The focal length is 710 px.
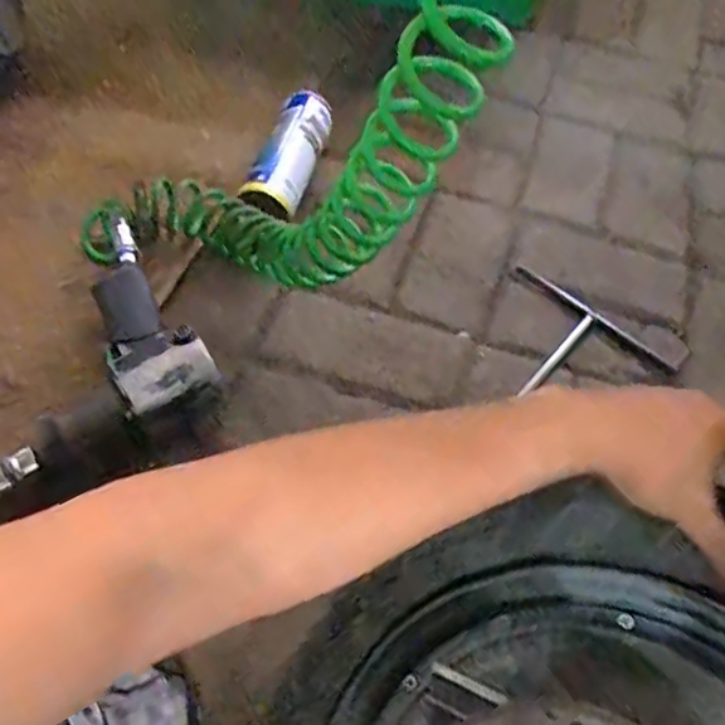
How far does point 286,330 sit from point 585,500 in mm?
402

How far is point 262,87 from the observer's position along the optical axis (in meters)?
1.11

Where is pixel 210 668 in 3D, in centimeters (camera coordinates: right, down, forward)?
(-11.8, 23.8, 54.8)

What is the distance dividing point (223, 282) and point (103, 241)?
0.15 meters

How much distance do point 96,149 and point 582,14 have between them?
80.0 centimetres

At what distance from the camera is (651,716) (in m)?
0.38

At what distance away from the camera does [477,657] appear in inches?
16.73

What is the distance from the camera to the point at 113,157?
3.421ft

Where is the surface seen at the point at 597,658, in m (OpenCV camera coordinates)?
(0.132, 0.167, 0.398)

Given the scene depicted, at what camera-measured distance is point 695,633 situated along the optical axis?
38.2 cm

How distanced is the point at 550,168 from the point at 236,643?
26.74 inches

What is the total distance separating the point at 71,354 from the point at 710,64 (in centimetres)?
101.7

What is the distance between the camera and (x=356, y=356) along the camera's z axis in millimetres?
711

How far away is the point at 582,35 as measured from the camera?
1.10m

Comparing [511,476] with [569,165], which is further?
[569,165]

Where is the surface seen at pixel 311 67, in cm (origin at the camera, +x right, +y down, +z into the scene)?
(-7.9, -45.9, 109.9)

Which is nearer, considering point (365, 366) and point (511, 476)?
point (511, 476)

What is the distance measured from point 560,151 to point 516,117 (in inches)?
2.88

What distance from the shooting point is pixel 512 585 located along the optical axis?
430 millimetres

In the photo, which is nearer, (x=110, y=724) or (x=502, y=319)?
(x=110, y=724)

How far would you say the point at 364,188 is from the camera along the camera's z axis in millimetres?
532

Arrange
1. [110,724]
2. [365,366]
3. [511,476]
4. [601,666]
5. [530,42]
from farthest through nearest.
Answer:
[530,42], [365,366], [110,724], [601,666], [511,476]

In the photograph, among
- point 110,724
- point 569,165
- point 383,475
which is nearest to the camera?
point 383,475
